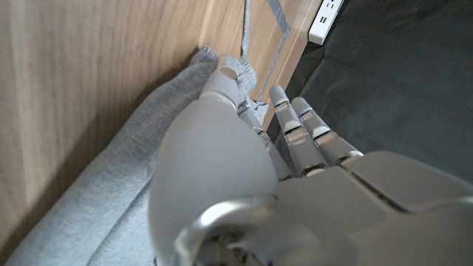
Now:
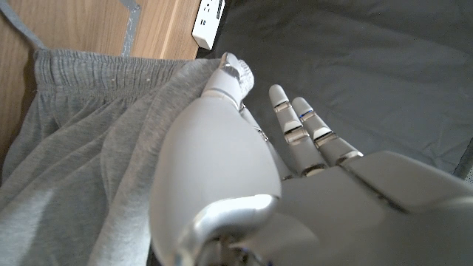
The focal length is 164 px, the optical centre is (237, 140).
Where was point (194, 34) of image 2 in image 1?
[311, 33]
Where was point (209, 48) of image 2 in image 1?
[321, 42]
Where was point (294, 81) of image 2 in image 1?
[423, 84]
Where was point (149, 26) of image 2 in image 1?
[288, 41]
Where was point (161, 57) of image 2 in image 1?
[285, 62]
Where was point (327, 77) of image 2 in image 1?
out of view
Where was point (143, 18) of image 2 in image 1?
[287, 37]
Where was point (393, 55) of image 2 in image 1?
out of view
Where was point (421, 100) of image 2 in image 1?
out of view
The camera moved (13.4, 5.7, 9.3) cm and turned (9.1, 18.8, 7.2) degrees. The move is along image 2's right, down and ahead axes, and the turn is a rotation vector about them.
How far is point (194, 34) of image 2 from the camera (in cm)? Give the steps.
Match in image 1: (311, 33)
Lens distortion: small, but non-square pixels can throw off triangulation
Estimated depth ≈ 46.9 cm
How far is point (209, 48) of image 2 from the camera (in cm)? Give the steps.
Match in image 1: (321, 42)
Lens distortion: small, but non-square pixels can throw off triangulation
Estimated depth ≈ 51.2 cm
